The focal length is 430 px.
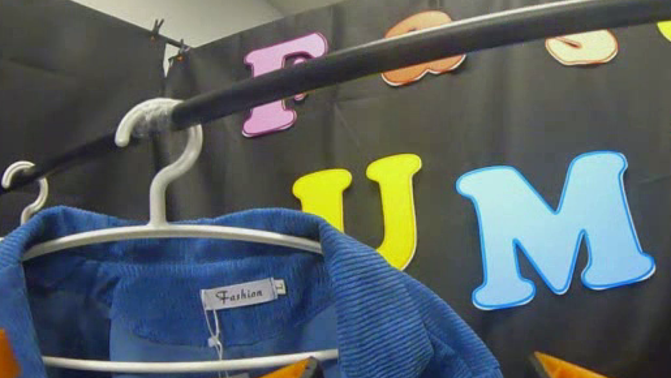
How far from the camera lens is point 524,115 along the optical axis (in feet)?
2.559

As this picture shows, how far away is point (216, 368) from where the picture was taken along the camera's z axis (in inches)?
9.02

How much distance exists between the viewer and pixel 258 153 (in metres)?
1.076

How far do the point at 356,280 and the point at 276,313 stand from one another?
0.064 meters

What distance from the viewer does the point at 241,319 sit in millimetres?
250

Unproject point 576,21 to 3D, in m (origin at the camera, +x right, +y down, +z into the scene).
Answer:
(0.098, -0.080, 0.141)

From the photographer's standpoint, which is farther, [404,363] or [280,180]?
[280,180]

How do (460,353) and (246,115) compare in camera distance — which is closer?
(460,353)

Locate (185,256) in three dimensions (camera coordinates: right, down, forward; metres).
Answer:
(-0.098, 0.048, 0.255)

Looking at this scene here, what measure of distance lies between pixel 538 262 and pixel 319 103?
26.43 inches

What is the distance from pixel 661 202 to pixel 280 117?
0.914 m

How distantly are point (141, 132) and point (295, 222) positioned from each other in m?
0.120

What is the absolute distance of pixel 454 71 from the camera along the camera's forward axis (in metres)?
0.891

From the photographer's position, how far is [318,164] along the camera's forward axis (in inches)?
38.60

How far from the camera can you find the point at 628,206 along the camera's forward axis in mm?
626

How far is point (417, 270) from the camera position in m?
0.788

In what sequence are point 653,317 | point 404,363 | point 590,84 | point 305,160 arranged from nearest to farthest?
point 404,363 < point 653,317 < point 590,84 < point 305,160

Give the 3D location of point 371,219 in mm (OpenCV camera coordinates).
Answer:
(77, 75, 891)

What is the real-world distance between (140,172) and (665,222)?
4.311 ft

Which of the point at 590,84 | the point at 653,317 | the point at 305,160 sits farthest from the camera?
the point at 305,160

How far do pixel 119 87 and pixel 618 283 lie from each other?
1.427m

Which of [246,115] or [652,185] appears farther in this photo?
[246,115]

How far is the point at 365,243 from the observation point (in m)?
0.868
